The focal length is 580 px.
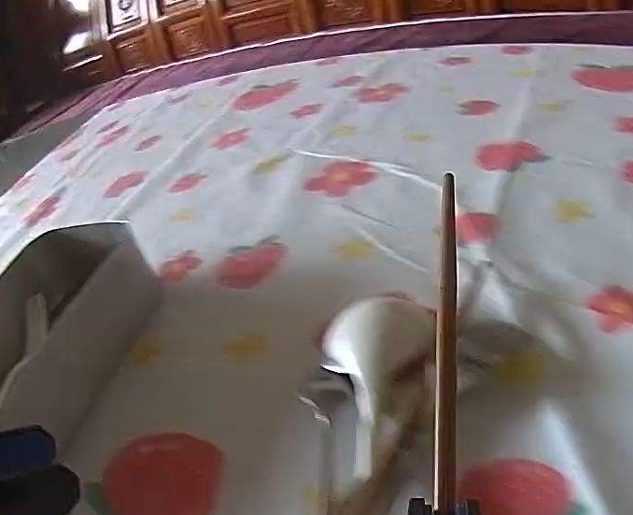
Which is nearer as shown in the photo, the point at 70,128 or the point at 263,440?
the point at 263,440

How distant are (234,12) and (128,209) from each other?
43.70 inches

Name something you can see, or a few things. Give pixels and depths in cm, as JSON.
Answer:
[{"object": "brown chopstick", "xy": [444, 346], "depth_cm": 14.2}]

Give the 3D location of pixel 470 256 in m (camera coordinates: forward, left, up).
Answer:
(0.320, -0.087, 0.001)

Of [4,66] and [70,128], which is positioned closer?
[70,128]

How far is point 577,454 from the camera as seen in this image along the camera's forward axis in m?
0.20

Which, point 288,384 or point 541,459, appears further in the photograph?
point 288,384

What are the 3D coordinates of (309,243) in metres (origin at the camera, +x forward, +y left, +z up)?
(0.376, 0.005, 0.009)

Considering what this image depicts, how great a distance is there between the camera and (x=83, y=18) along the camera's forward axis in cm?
168.5

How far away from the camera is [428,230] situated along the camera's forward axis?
351 mm

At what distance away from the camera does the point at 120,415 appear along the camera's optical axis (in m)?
0.30

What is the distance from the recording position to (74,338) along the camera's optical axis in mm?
308

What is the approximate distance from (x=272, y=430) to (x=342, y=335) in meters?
0.06

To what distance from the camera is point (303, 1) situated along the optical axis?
4.432 feet

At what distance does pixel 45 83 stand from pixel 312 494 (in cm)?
206.5

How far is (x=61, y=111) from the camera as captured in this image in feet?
5.23

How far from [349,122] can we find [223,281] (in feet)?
0.73

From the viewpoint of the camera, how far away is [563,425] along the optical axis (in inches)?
8.45
